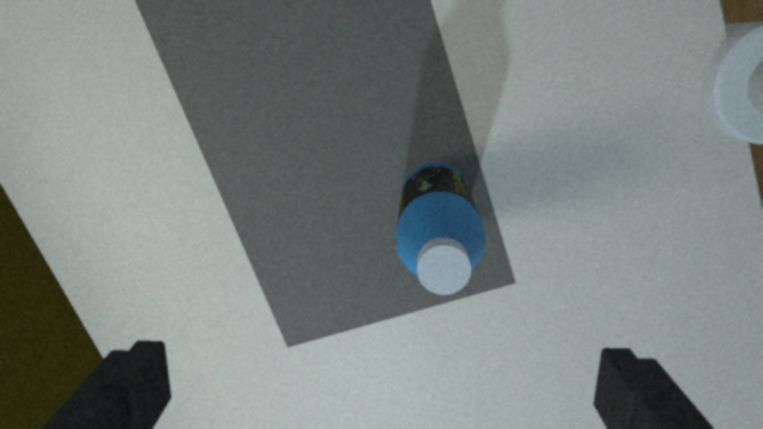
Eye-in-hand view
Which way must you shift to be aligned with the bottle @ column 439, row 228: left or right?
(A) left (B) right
(B)
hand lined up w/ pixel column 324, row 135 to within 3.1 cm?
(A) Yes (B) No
(B)
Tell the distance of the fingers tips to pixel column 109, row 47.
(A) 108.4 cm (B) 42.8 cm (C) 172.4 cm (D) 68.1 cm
(B)
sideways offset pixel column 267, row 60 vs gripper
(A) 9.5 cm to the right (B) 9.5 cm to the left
(B)
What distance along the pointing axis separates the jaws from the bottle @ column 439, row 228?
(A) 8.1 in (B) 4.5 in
(A)
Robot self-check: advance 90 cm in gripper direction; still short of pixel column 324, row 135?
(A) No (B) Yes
(A)
